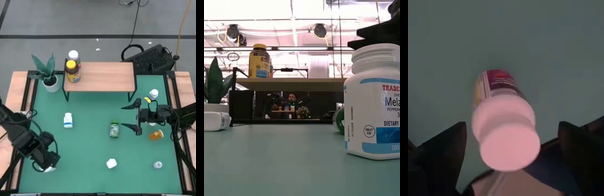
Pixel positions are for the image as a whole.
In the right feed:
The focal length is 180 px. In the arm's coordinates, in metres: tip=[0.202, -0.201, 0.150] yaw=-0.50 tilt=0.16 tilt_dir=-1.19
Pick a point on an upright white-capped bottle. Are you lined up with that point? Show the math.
Upright white-capped bottle: pixel (504, 136)
Going straight down, the gripper lands at: (503, 102)
Gap right in the image ≈ -0.002 m
Gap up in the image ≈ -0.019 m
Image right, in the arm's axes = (cos(yaw), sin(yaw)) = (cos(-0.50), sin(-0.50)) = (0.878, -0.479)
Image up, in the arm's axes = (-sin(yaw), cos(yaw)) = (0.479, 0.878)
Move = gap right * image right + gap up * image up = -0.002 * (0.878, -0.479) + (-0.019) * (0.479, 0.878) = (-0.011, -0.016) m
New position = tip + move = (0.202, -0.201) + (-0.011, -0.016) = (0.191, -0.217) m
Length of the move = sqrt((-0.011)^2 + (-0.016)^2) = 0.019 m
Lined up (within 0.02 m)? 0.019 < 0.02, so yes
